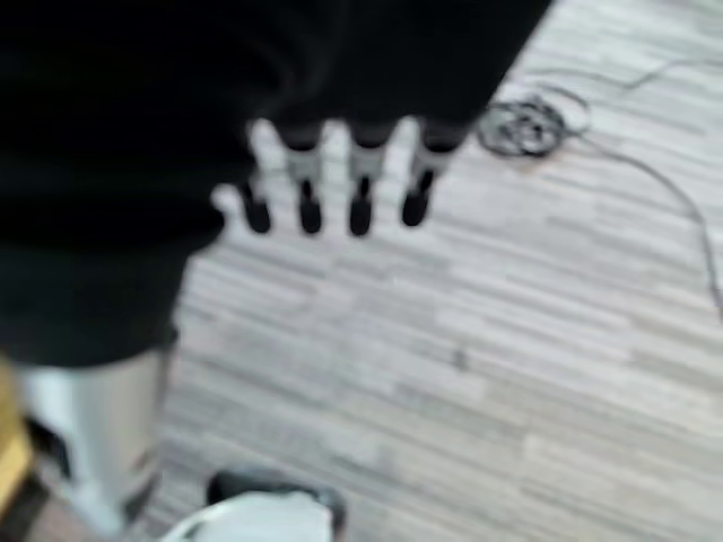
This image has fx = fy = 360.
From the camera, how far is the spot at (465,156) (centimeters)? approx. 90.2 centimeters
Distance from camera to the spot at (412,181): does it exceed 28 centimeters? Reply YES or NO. NO
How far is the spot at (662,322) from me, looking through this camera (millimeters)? approx. 713 millimeters
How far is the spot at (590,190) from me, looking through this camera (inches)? approx. 34.3 inches
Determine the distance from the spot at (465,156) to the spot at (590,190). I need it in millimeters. approx. 308 millimeters
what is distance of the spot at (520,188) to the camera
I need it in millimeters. approx. 863 millimeters
